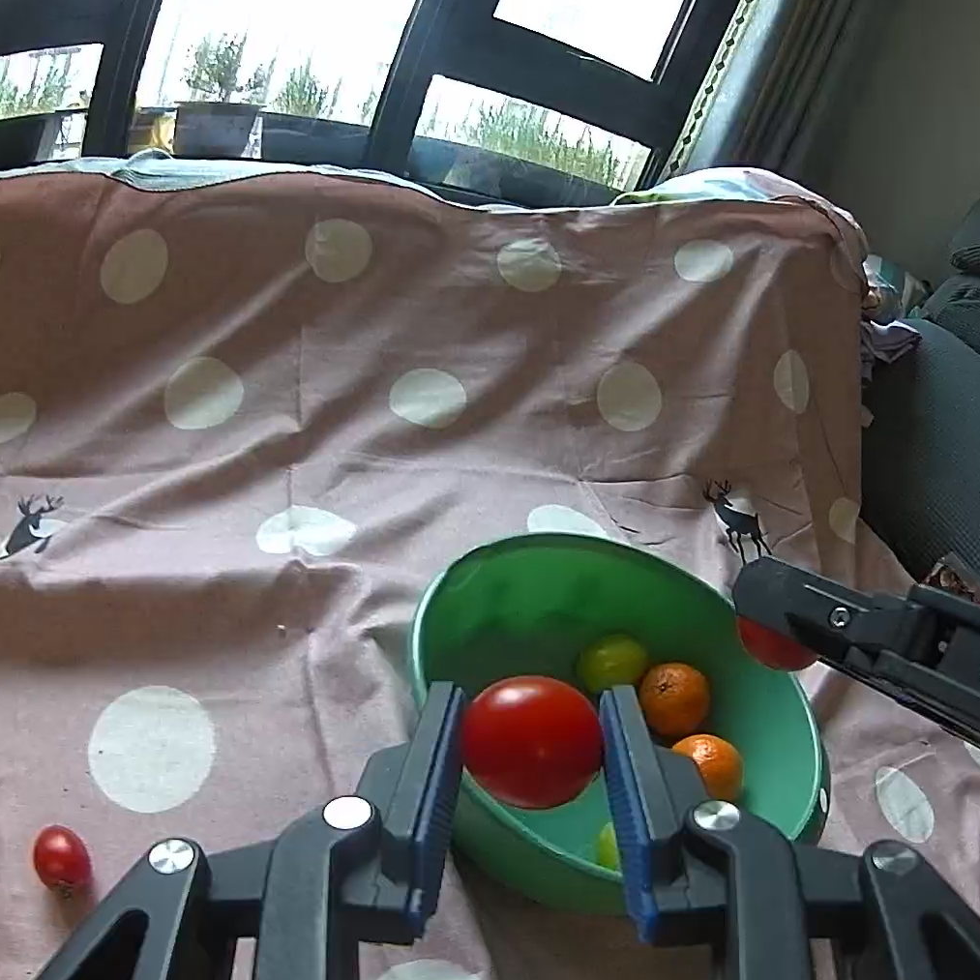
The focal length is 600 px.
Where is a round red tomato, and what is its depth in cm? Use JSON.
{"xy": [534, 741], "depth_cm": 10.9}
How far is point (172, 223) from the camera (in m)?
0.40
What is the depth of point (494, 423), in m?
0.52
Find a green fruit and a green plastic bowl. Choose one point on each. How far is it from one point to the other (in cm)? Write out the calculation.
Green fruit: at (611, 662), depth ≈ 33.0 cm
Green plastic bowl: at (481, 588), depth ≈ 30.5 cm
Difference across the image ≈ 8.3 cm
Depth difference = 33.0 - 30.5 = 2.5 cm
Total distance = sqrt(difference across the image^2 + depth difference^2) = sqrt(8.3^2 + 2.5^2) = 8.7 cm
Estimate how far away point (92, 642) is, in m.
0.24
